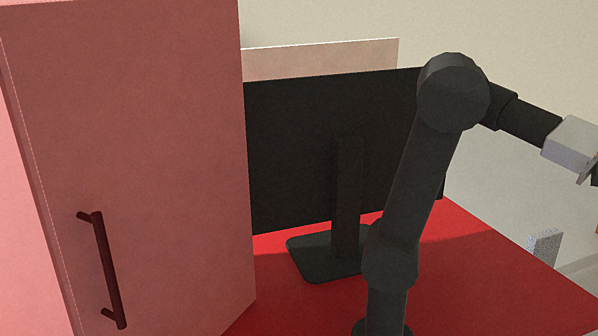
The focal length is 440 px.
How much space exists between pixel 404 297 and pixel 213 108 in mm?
397

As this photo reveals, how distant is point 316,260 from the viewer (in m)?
0.948

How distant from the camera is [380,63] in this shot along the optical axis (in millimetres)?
1331

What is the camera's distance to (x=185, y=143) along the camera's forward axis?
1.945 ft

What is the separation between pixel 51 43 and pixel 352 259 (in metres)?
0.714

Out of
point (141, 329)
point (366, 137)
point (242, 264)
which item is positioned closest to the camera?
point (141, 329)

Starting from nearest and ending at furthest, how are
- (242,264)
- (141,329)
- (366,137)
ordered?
(141,329)
(242,264)
(366,137)

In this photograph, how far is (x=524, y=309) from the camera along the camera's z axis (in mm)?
822

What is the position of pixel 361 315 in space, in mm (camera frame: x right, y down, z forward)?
(115, 271, 813)

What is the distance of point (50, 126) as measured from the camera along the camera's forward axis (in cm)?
42.4

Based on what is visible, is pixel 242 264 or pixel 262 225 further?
pixel 262 225

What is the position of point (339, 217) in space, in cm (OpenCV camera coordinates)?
(8.3, 10.2, 90.9)

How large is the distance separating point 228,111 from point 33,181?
29.0cm

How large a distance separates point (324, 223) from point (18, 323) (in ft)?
2.225

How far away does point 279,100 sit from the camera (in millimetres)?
793

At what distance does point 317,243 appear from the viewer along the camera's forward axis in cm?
100.7

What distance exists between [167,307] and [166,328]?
1.34 inches

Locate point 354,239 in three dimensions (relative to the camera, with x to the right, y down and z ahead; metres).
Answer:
(0.119, 0.152, 0.945)

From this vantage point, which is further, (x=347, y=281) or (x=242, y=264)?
(x=347, y=281)

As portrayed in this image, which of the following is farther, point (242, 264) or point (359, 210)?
point (359, 210)

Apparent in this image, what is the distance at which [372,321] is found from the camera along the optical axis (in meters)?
0.684

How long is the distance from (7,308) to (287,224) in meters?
0.488

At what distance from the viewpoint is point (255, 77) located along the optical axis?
1200 millimetres
